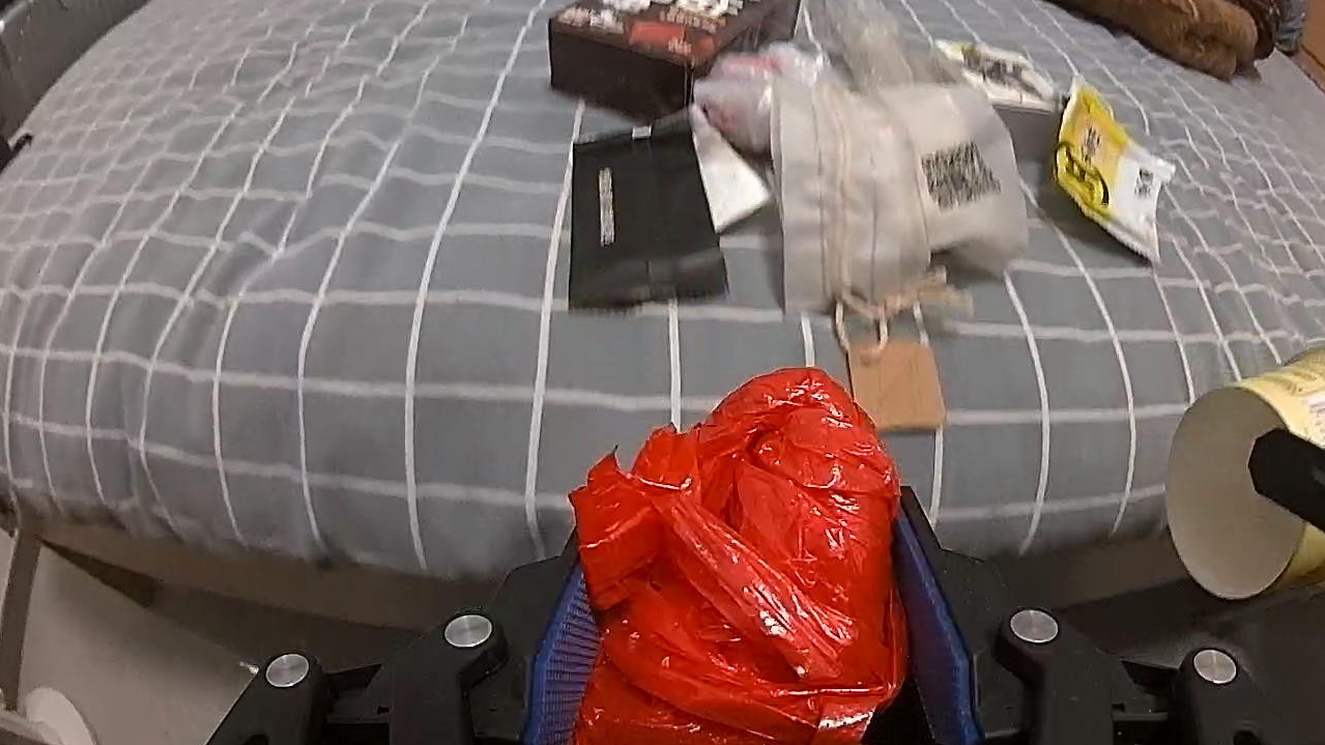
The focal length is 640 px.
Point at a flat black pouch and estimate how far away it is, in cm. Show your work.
Location: (641, 218)
Edge pixels: (571, 218), (708, 203)
Span in the image = √((708 - 571)² + (218 - 203)²) = 138 px
Physical span ≈ 5.8 cm
Depth = focal length · physical span / span in the image = 640 · 5.8 / 138 = 26.9 cm
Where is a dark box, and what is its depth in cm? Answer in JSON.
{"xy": [673, 27], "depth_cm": 29.5}
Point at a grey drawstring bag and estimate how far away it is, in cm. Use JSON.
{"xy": [900, 185], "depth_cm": 23.6}
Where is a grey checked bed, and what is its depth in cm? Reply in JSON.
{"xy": [235, 218], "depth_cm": 23.9}
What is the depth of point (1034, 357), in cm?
24.5
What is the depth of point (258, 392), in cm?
19.7
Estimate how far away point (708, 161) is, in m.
0.288
